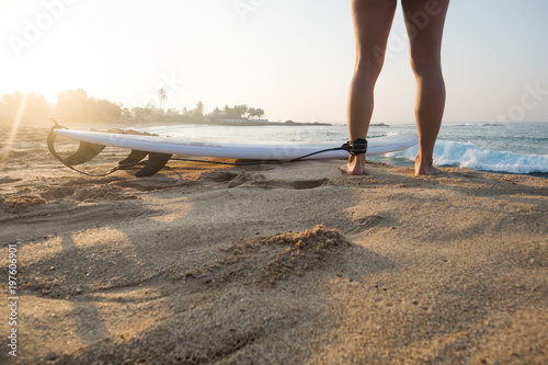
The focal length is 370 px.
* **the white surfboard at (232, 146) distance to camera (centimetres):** 148.8
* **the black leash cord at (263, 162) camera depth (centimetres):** 141.0
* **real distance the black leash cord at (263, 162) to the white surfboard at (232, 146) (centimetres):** 16.4
